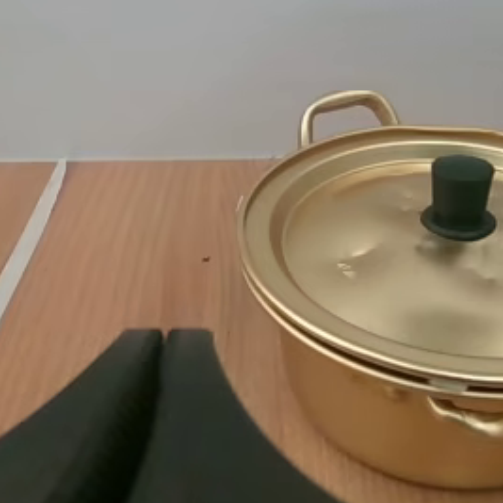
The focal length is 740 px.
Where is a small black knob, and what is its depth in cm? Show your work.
Pixel: (460, 217)
Opposite edges: (458, 155), (458, 240)
Apparent size = 240 − 155 = 85 px
True size ≈ 3.2 cm
Distance = focal length × true size / apparent size = 740 × 3.2 / 85 = 27.9 cm
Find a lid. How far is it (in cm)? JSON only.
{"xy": [485, 257], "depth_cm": 26.2}
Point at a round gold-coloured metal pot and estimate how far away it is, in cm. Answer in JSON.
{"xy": [464, 364], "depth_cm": 21.9}
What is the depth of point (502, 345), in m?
0.23
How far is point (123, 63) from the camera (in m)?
0.47
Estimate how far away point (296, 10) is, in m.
0.45
